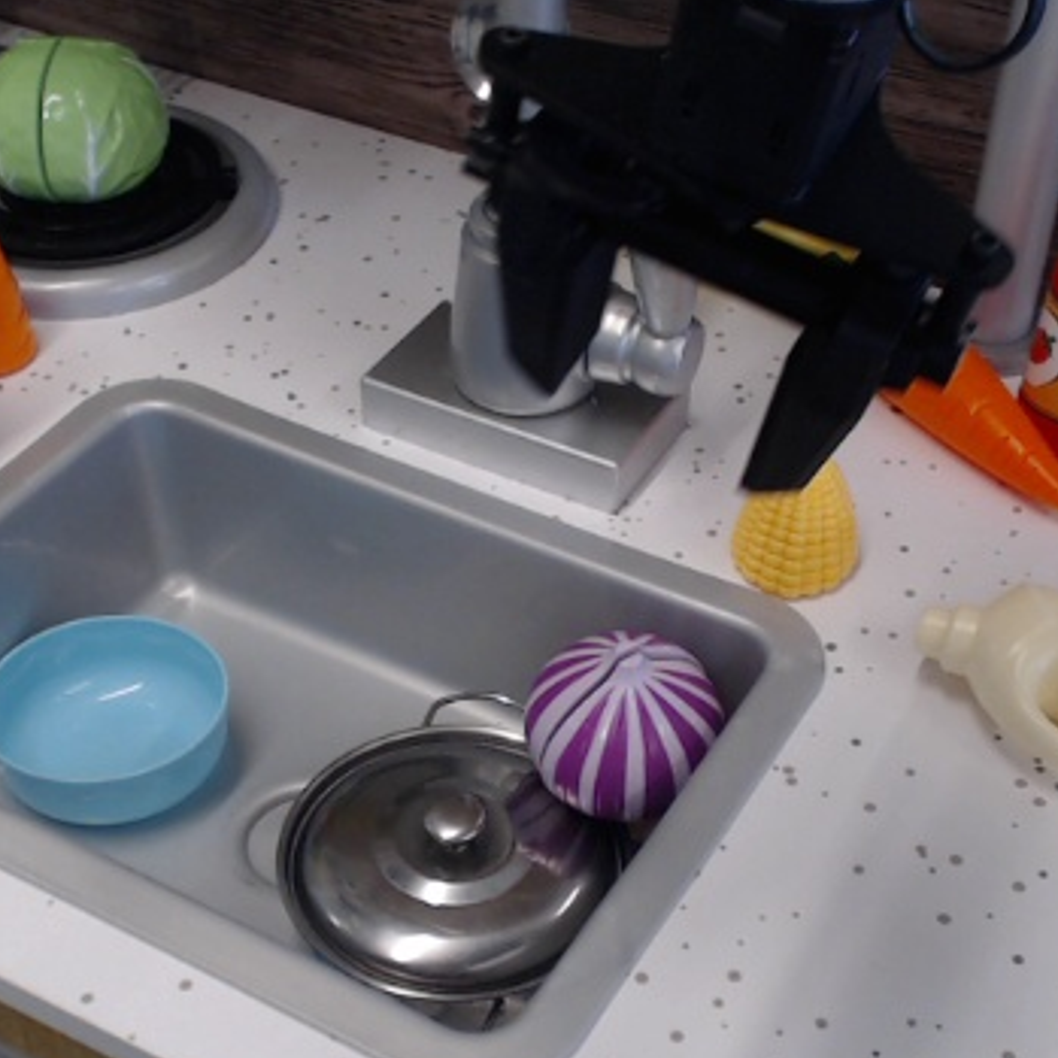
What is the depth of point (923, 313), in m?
0.332
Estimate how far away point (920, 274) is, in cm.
32.7
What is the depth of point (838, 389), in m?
0.333
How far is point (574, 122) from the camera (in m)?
0.326
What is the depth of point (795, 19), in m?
0.278
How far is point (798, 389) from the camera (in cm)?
33.8
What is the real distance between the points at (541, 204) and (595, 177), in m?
0.013
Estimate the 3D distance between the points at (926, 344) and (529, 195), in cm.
7.7
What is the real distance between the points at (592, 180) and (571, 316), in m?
0.036
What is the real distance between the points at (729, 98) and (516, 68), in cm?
4.5
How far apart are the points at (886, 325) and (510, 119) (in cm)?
8.0
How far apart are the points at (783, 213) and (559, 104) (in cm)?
4.5
